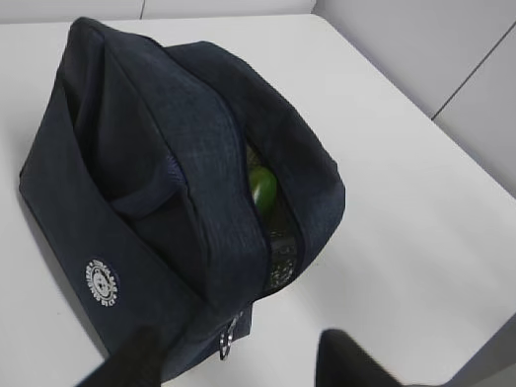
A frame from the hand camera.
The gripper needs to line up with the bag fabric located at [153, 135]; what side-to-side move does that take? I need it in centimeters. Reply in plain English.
The lateral move that lines the hand up with the bag fabric located at [153, 135] is 4.8 cm left.
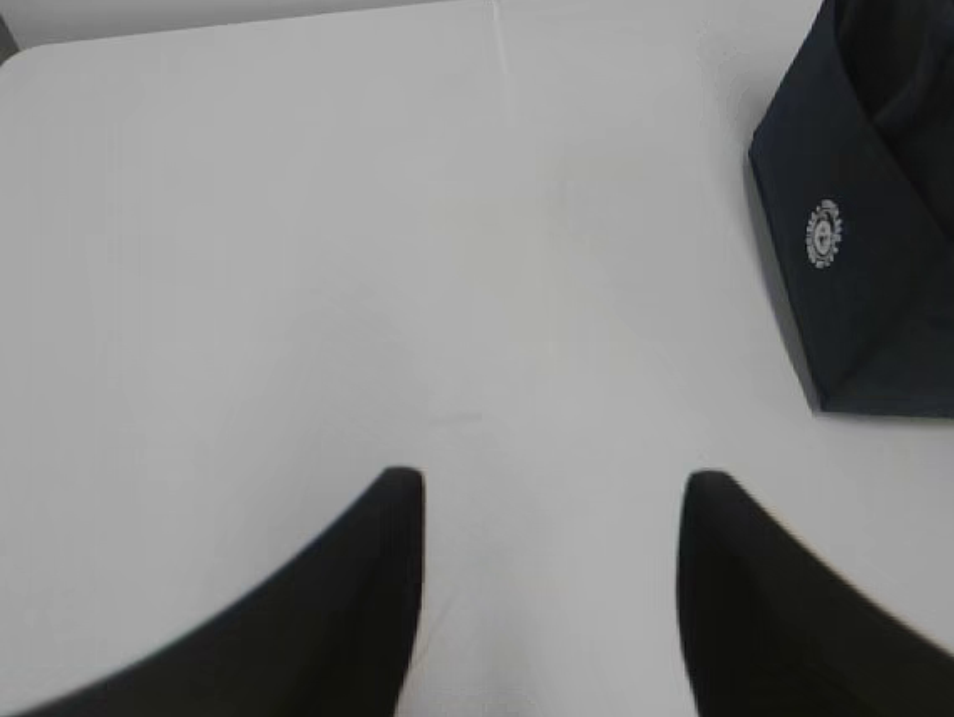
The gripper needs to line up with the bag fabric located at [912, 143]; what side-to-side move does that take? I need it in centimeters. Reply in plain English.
The lateral move that lines the hand up with the bag fabric located at [912, 143] is 15.8 cm right.
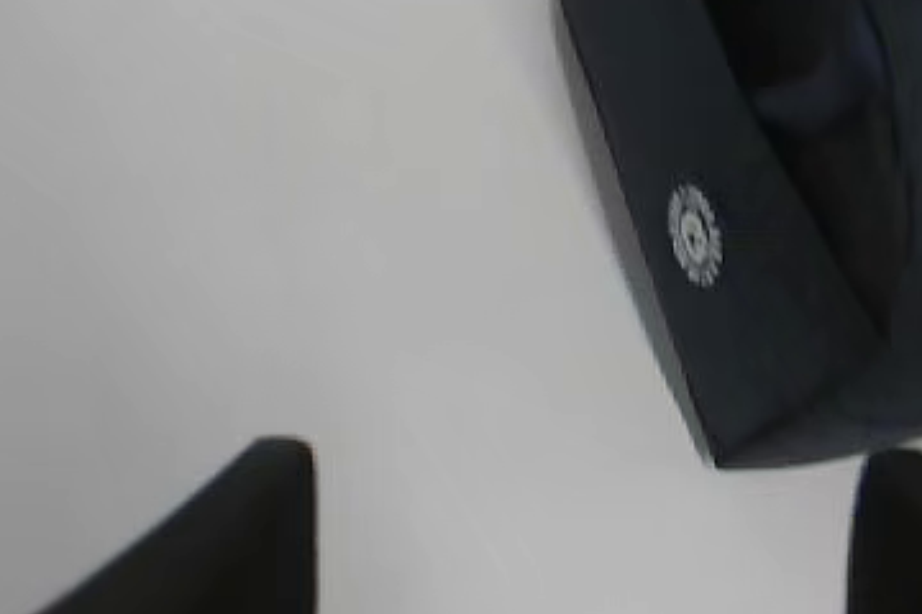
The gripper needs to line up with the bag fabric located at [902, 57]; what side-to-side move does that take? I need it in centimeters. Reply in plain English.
The lateral move that lines the hand up with the bag fabric located at [902, 57] is 7.9 cm right.
